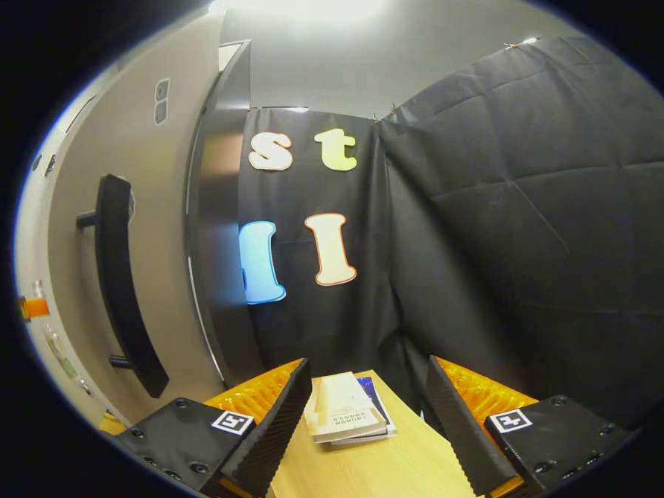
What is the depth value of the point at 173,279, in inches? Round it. 10 inches
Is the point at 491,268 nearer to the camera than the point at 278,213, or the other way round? the point at 491,268
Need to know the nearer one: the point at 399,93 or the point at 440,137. the point at 440,137
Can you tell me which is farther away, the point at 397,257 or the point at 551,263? the point at 397,257
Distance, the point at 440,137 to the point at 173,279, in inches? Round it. 34 inches
